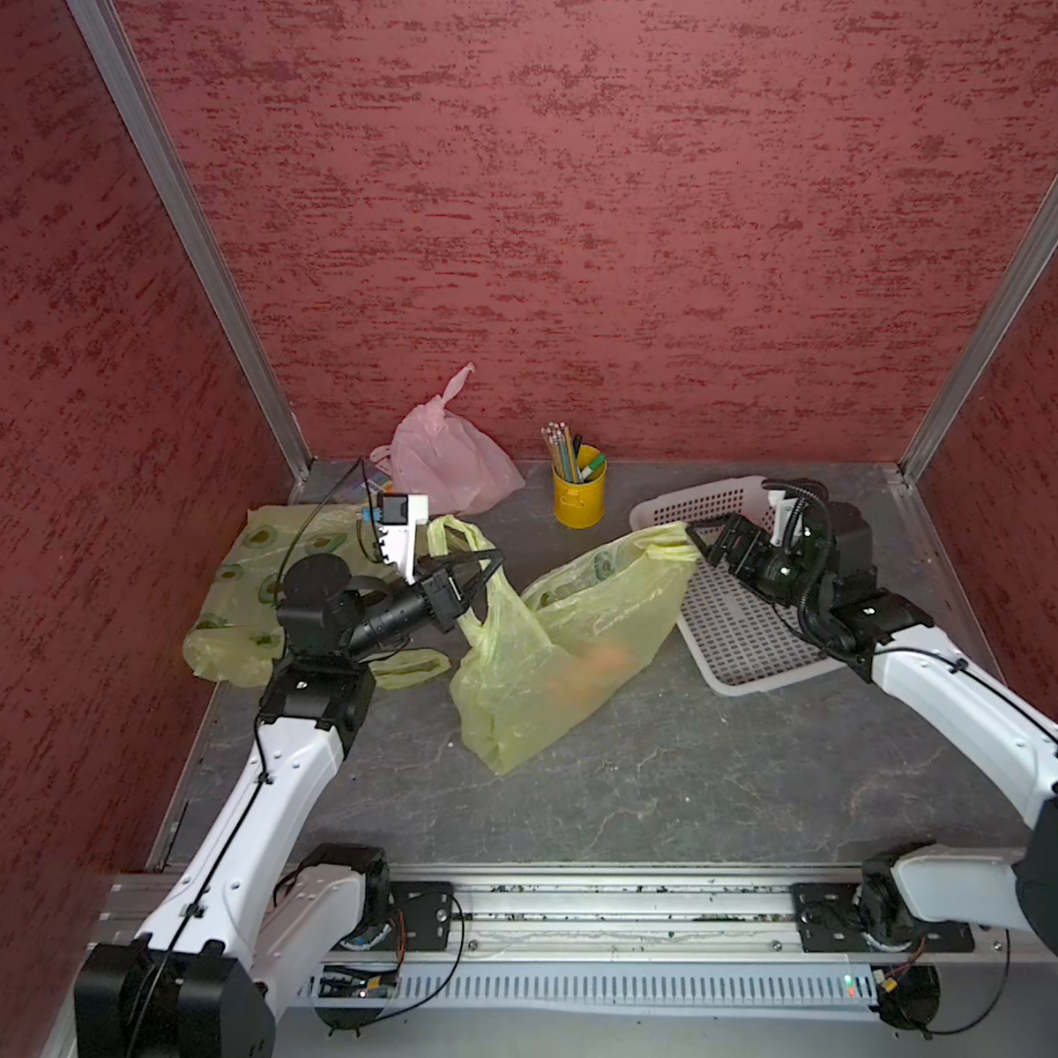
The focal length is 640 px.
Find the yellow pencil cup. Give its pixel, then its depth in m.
(574, 503), 1.078 m
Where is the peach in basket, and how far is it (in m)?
(572, 684), 0.771 m
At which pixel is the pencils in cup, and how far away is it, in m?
(572, 458), 1.058 m
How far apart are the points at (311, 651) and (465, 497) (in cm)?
49.2
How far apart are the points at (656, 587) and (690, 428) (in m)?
0.458
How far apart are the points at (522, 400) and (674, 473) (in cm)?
32.1
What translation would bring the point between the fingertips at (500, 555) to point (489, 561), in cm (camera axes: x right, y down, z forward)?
-1.1, 0.5, -0.6
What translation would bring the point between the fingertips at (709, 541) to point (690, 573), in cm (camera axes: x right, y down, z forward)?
-2.0, 4.3, 2.5
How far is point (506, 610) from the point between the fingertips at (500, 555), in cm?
6.2
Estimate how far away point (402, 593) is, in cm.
63.8
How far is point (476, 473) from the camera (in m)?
1.063
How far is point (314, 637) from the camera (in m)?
0.557
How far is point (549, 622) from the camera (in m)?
0.782
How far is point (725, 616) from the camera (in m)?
1.016
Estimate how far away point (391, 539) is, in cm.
64.2
